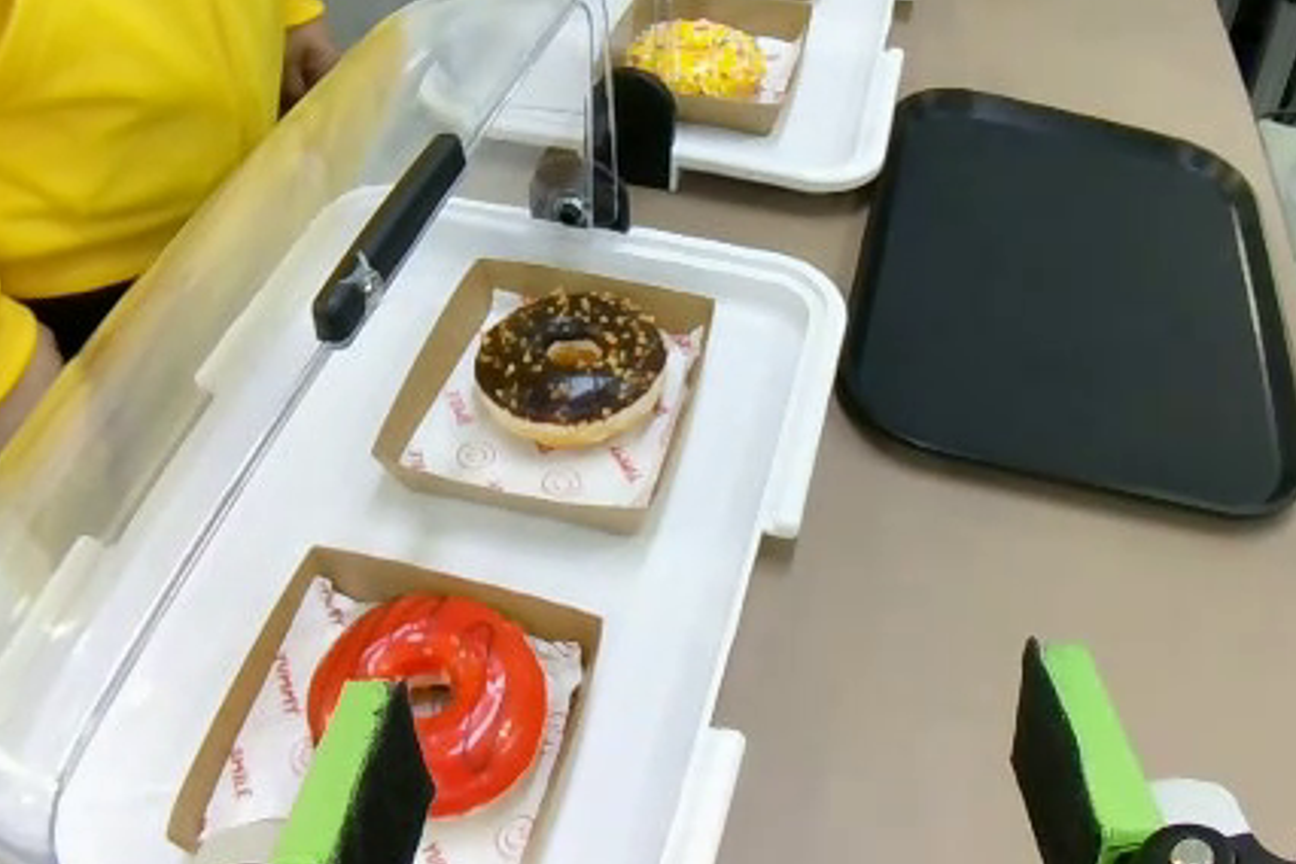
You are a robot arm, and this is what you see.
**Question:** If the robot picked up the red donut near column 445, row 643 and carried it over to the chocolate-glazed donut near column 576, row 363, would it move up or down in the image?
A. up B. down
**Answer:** A

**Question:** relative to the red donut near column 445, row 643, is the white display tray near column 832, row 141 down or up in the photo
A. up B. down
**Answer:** A

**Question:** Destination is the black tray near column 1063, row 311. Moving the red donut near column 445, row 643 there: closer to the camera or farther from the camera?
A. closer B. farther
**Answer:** B

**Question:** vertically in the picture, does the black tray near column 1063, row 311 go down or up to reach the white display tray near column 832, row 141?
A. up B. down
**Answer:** A

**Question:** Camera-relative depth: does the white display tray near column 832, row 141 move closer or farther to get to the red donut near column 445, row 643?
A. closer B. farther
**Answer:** A

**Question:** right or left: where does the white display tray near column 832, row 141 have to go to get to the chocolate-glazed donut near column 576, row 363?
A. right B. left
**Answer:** B

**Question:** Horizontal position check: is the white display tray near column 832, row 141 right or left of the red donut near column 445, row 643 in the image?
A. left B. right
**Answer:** B

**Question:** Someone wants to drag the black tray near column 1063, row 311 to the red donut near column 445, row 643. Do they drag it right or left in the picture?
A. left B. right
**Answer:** A

